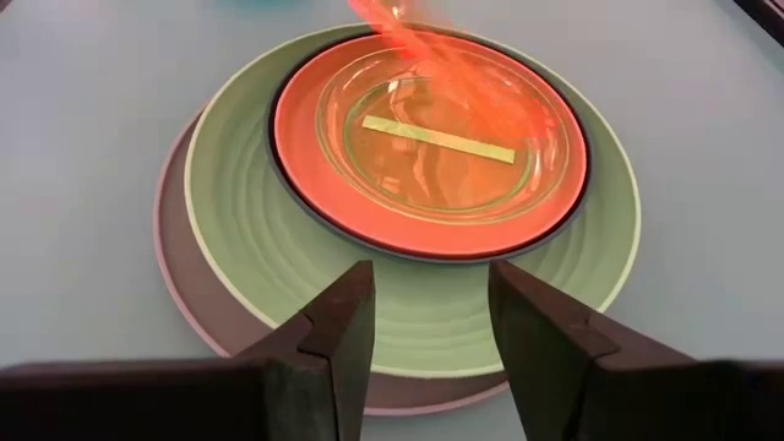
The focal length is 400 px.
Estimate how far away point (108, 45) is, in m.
0.32
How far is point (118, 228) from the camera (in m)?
0.23
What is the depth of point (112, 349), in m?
0.19
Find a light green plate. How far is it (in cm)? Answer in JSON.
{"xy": [276, 256], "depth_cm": 21.0}
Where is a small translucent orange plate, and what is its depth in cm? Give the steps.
Position in the image: (439, 191)
Edges: (273, 134), (588, 160)
Size in pixels = √((588 − 273)² + (160 − 134)²) = 316 px
Actual size ≈ 18.3 cm
Depth = focal length × actual size / size in pixels = 400 × 18.3 / 316 = 23.2 cm
